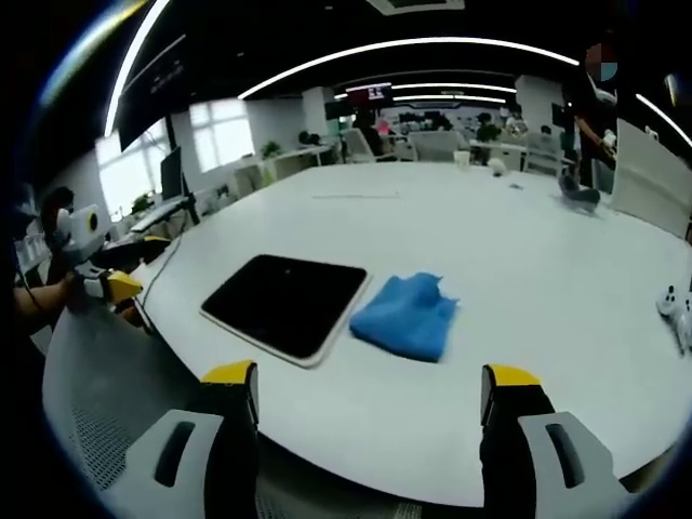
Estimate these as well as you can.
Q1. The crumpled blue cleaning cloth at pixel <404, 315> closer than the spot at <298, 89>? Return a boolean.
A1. True

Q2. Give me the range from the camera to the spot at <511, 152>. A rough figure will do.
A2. The depth is 210 cm.

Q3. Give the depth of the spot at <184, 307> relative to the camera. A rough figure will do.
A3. Close to 30 cm.

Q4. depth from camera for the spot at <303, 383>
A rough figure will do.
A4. It's about 19 cm away.

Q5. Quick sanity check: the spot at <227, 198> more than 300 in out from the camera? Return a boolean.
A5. False

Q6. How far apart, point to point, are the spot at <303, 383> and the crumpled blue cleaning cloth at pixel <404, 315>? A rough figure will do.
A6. Around 12 cm, point to point.

